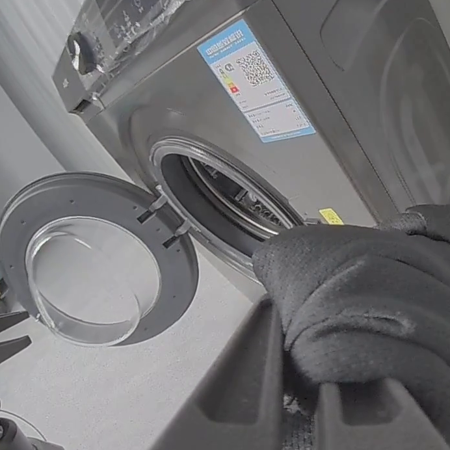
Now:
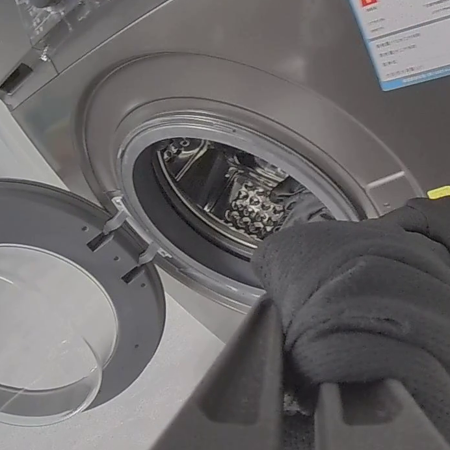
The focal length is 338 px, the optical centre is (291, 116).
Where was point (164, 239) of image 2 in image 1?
[193, 219]
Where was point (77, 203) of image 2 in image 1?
[131, 189]
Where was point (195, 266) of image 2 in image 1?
[220, 242]
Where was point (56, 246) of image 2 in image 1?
[116, 219]
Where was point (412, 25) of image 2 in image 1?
[263, 105]
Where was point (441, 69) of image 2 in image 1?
[290, 132]
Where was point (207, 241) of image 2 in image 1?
[227, 221]
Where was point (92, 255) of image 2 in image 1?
[140, 227]
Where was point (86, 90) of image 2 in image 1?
[123, 119]
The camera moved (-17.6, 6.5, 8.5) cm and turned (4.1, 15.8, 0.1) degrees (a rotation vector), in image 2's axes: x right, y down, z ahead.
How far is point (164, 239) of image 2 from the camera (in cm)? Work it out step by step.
Match in image 1: (193, 219)
Lens distortion: too large to triangulate
Depth ≈ 46.2 cm
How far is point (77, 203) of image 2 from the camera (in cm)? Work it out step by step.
Match in image 1: (131, 189)
Lens distortion: too large to triangulate
Depth ≈ 41.8 cm
